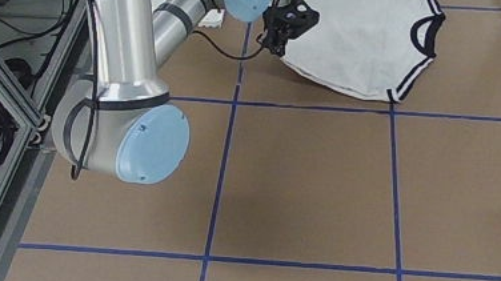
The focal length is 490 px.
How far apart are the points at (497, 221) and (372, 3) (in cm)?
72.6
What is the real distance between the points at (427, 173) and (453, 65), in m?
0.354
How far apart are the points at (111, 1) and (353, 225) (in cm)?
67.5
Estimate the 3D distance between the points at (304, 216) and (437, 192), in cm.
30.8
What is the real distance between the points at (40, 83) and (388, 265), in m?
1.855
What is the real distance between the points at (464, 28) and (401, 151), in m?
0.470
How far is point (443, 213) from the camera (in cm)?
108.2
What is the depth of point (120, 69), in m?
0.664
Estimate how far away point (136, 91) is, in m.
0.669
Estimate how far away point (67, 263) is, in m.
1.016
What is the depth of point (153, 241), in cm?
104.5
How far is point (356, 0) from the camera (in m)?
1.461
